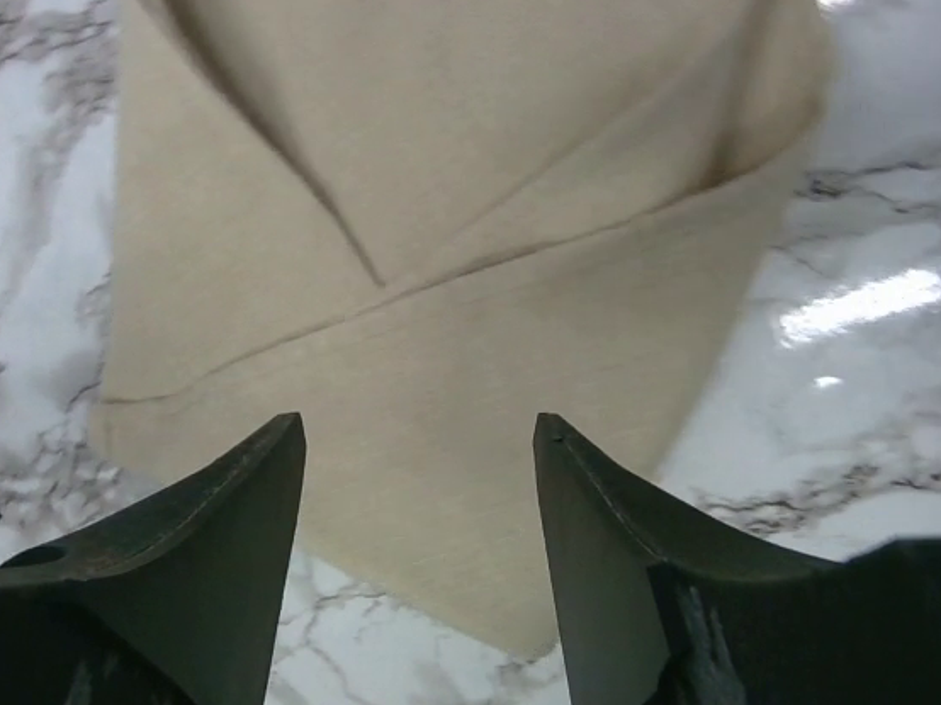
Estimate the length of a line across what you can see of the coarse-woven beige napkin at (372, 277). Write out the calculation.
Actual size ≈ 24.5 cm
Opposite edges: (116, 265), (741, 296)
Apparent size = √((741 - 116)² + (296 - 265)²) = 626 px
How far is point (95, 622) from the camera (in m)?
0.062
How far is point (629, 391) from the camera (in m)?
0.239
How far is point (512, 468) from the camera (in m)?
0.267
